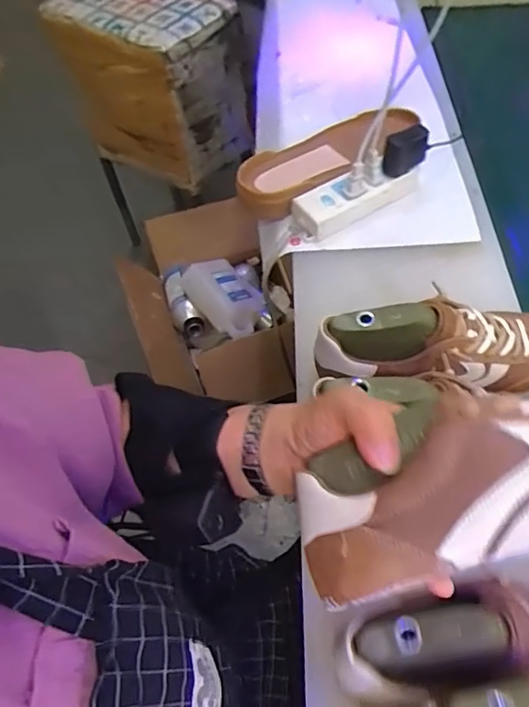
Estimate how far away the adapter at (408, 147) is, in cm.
62.8
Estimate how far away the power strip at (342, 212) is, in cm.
63.7
